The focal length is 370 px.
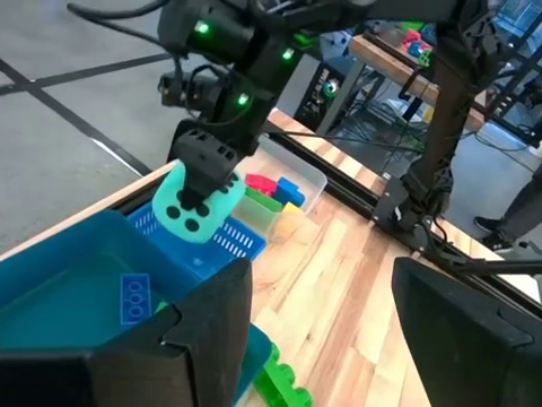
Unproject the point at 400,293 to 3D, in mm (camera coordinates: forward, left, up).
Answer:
(97, -35, -24)

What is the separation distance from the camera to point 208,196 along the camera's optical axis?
0.390 metres

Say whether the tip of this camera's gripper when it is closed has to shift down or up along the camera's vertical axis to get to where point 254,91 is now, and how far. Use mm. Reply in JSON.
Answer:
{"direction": "up", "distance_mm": 128}

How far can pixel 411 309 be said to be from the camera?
8.9cm

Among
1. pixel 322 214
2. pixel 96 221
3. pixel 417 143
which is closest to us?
pixel 96 221

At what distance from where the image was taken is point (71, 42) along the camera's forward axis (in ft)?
7.747

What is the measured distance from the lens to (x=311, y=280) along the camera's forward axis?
563 mm

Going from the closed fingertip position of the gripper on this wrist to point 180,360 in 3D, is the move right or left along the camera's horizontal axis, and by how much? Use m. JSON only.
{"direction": "left", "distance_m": 0.030}

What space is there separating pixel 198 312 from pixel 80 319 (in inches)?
15.56

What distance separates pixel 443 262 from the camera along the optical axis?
0.698 metres

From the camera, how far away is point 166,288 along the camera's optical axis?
43.9cm

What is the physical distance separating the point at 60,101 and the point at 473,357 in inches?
88.54

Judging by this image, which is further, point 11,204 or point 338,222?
point 11,204

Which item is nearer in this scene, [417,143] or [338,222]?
[338,222]

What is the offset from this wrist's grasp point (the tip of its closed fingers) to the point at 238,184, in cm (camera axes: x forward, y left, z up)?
(31.7, 5.4, 4.1)

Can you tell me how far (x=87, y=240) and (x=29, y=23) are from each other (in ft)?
8.385

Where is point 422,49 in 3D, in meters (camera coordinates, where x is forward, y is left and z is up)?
(1.897, -0.810, 0.822)

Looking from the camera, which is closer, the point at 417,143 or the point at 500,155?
the point at 417,143

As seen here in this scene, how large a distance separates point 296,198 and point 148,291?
0.297 m

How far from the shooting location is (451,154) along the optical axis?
1.952ft

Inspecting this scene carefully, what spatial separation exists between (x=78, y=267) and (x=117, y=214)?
0.079 metres

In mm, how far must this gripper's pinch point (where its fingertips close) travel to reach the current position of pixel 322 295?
462

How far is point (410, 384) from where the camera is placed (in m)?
0.492

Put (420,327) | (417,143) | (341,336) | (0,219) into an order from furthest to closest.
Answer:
(417,143)
(0,219)
(341,336)
(420,327)

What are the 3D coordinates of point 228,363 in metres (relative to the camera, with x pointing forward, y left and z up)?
(0.078, 0.009, -0.034)

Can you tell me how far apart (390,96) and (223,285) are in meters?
3.174

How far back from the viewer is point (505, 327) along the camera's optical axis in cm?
6.1
